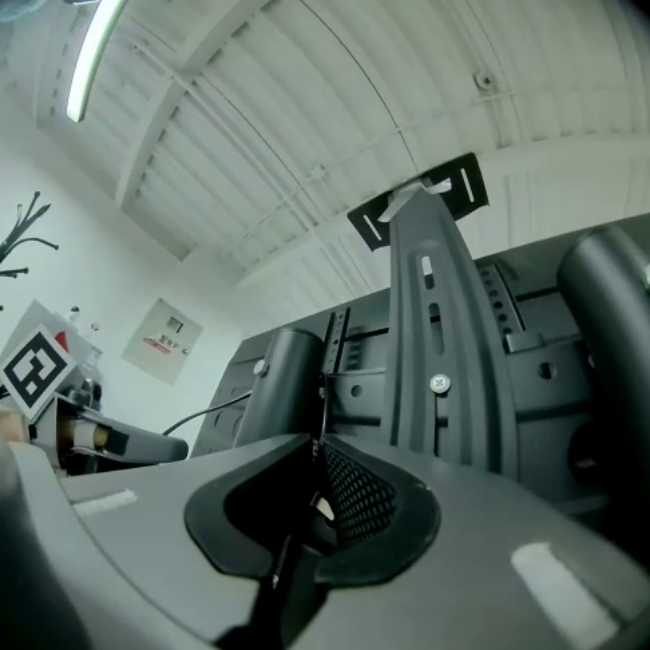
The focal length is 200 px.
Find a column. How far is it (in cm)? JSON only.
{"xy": [281, 388], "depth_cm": 14.1}
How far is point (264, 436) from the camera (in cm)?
12.4
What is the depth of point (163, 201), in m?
1.444
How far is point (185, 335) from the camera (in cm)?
159.6
